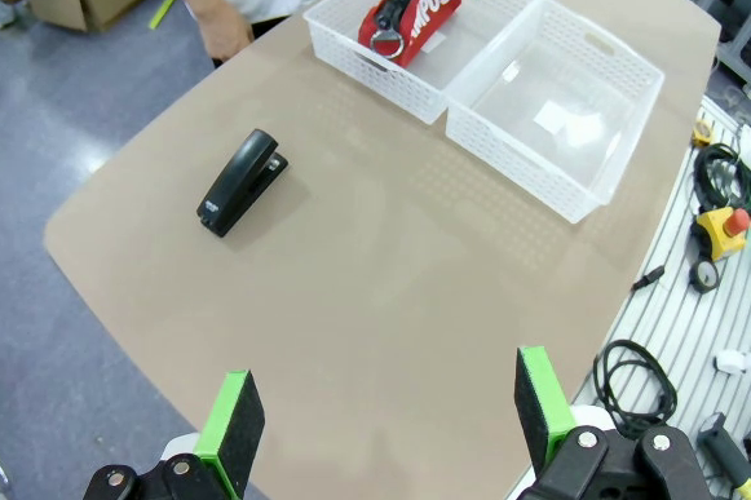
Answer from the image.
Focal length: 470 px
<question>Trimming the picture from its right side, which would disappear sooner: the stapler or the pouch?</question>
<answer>The pouch.</answer>
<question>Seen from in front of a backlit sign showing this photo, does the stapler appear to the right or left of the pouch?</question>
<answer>Left.</answer>
